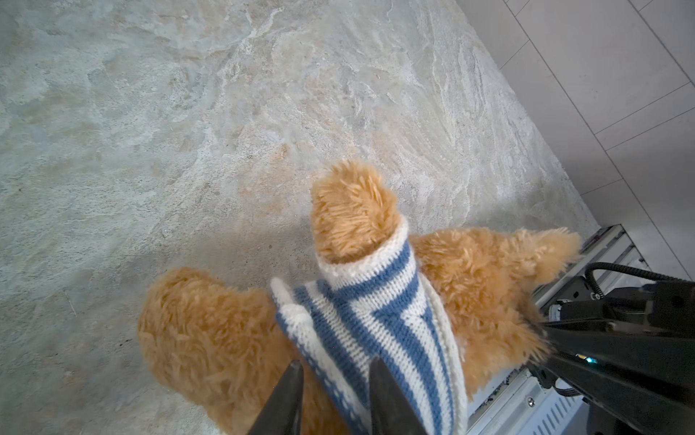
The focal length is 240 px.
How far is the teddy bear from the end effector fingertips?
108 mm.
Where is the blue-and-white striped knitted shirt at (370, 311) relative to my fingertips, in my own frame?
16 mm to the right, 11 mm up, 18 mm forward.
